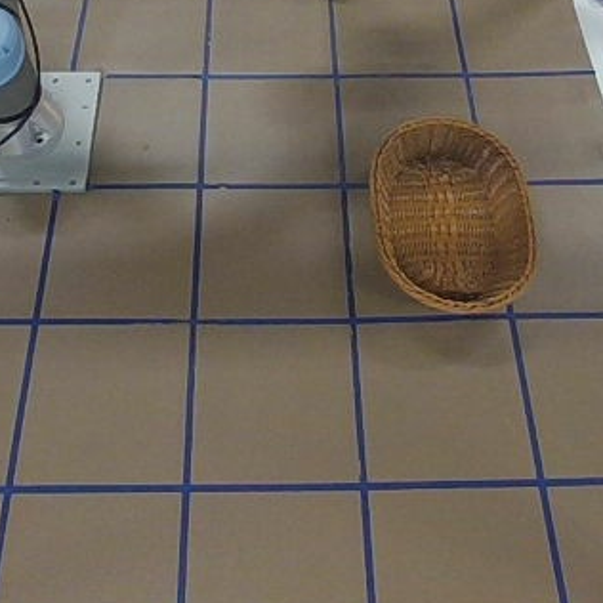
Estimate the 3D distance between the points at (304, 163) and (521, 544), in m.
0.66
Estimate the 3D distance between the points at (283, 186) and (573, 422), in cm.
56.3
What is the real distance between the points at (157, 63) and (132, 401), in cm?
63.4
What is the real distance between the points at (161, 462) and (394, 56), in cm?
82.7
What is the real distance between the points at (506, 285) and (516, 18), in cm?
61.3
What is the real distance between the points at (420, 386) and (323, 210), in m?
0.32
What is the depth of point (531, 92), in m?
1.28
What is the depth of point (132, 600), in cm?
88.3
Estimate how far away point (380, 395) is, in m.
1.01
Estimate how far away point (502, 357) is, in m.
1.03
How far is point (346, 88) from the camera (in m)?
1.29
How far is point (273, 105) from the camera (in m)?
1.27
